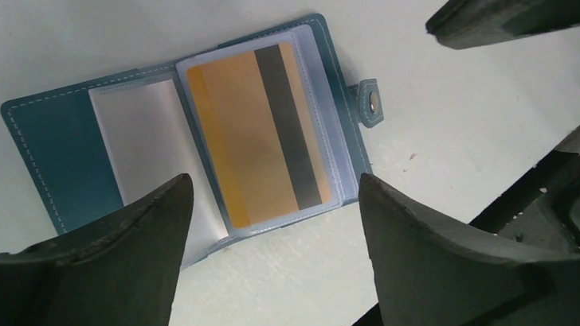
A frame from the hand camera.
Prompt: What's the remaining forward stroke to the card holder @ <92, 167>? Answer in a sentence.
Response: The axial distance from the jaws to the card holder @ <92, 167> is 11mm.

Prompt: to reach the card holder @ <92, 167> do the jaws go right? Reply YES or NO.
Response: NO

